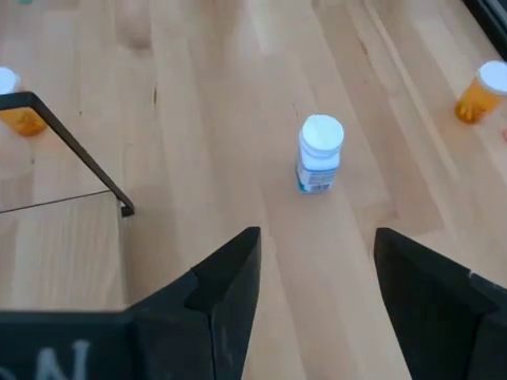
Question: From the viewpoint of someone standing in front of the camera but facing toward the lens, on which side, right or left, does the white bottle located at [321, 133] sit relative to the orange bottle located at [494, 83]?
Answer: Right

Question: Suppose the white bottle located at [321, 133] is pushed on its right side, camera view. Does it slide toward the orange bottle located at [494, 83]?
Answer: No

